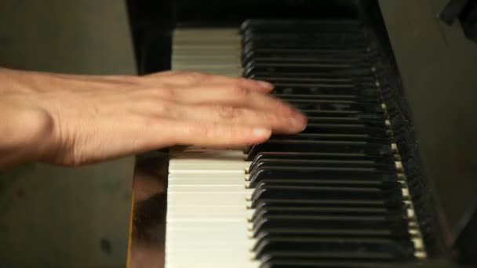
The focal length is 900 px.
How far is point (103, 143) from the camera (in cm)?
56.8
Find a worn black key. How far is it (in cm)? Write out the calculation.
Position in the image: (326, 211)
Endpoints: (256, 208), (406, 212)
Size in pixels = √((406 - 256)² + (212 - 208)²) = 150 px
Actual size ≈ 9.0 cm
Distance from the camera = focal length · actual size / size in pixels = 900 · 9.0 / 150 = 54.0 cm
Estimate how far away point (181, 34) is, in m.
0.693
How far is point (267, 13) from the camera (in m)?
0.690
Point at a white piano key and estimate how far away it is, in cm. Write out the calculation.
Position in the image: (210, 189)
Endpoints: (168, 189), (253, 189)
Size in pixels = 253 - 168 = 85 px
Actual size ≈ 5.3 cm
Distance from the camera = focal length · actual size / size in pixels = 900 · 5.3 / 85 = 56.1 cm
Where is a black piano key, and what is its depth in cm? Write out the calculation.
Position in the image: (335, 245)
Endpoints: (255, 245), (413, 247)
Size in pixels = √((413 - 255)² + (247 - 245)²) = 158 px
Actual size ≈ 9.1 cm
Distance from the camera = focal length · actual size / size in pixels = 900 · 9.1 / 158 = 51.8 cm
